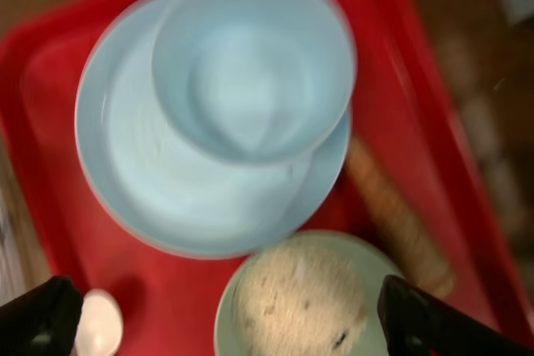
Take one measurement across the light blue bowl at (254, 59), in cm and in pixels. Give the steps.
Actual size: about 13.2 cm
Edges: (154, 82), (353, 82)
Size in the image = 353 - 154 = 199 px
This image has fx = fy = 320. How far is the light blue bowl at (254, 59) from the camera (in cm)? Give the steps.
Depth = focal length * actual size / size in the image = 320 * 13.2 / 199 = 21.2 cm
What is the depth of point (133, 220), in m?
0.220
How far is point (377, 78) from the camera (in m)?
0.237
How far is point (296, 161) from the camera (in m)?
0.227
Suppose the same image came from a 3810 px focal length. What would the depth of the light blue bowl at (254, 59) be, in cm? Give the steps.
Depth = focal length * actual size / size in the image = 3810 * 13.2 / 199 = 252.7 cm
